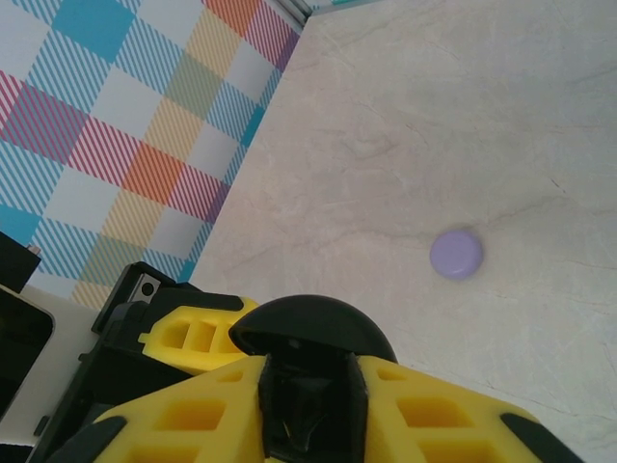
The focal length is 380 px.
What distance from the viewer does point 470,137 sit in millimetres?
419

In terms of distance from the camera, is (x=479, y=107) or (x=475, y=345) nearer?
(x=475, y=345)

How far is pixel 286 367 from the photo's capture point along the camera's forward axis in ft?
0.329

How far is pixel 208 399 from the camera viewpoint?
69 millimetres

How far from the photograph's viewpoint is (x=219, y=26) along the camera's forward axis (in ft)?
2.249

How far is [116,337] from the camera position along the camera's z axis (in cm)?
13.7

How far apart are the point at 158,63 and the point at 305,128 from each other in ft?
0.898

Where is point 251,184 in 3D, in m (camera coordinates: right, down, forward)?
(-0.094, -0.085, 0.673)

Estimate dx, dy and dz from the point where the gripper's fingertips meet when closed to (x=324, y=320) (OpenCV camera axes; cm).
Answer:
(0.4, -1.3, 0.1)

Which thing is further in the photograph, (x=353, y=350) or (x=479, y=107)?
(x=479, y=107)

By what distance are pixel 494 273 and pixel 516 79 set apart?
0.215 m

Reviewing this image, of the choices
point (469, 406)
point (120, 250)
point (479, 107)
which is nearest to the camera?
point (469, 406)

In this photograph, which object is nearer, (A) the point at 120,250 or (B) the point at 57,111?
(B) the point at 57,111

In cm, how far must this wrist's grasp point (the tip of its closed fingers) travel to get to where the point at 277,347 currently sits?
1.2

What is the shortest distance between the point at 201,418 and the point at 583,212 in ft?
1.211

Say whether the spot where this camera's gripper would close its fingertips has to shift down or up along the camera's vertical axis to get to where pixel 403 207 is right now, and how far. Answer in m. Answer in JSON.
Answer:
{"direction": "up", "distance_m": 0.065}

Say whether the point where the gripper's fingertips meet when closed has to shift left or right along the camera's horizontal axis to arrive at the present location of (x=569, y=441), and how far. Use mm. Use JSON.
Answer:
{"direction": "right", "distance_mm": 199}

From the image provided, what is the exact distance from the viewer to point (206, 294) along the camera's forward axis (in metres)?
0.136

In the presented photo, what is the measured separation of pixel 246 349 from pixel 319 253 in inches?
16.07

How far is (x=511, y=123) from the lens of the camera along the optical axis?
1.290 ft

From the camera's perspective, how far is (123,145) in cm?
63.3

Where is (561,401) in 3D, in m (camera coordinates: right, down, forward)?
(0.202, 0.133, 0.295)

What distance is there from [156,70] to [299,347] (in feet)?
2.191

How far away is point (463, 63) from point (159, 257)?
597 mm

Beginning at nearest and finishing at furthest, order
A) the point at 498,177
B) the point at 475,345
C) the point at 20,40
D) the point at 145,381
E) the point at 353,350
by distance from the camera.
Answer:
1. the point at 353,350
2. the point at 145,381
3. the point at 475,345
4. the point at 498,177
5. the point at 20,40

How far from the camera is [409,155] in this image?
46.7 cm

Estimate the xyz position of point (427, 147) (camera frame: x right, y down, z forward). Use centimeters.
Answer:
(14.8, -10.3, 45.4)
